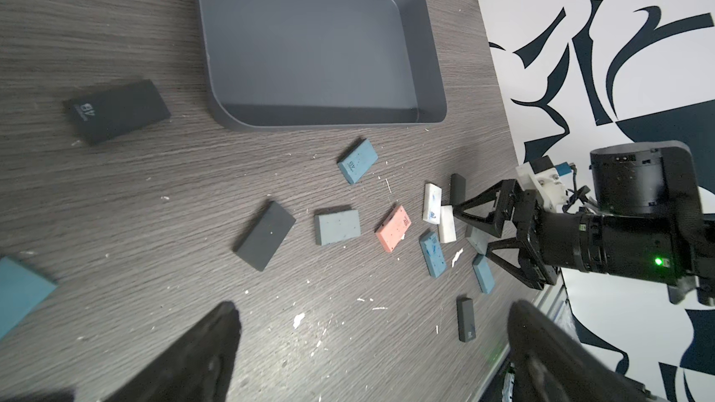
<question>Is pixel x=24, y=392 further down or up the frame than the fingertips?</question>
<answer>down</answer>
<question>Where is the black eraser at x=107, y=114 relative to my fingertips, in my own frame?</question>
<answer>15.8 centimetres left; 3.5 centimetres up; 10.1 centimetres forward</answer>
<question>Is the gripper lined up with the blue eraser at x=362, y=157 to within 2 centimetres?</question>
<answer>no</answer>
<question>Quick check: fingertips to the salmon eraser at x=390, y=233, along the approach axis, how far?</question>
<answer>~17.6 centimetres</answer>
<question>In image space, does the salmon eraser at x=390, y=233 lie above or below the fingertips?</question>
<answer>above</answer>
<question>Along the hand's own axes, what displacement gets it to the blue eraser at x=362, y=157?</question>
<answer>0.6 centimetres left; 4.4 centimetres down; 20.3 centimetres forward</answer>
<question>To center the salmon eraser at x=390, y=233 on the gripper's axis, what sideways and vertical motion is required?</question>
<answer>2.4 centimetres right; 11.5 centimetres down</answer>
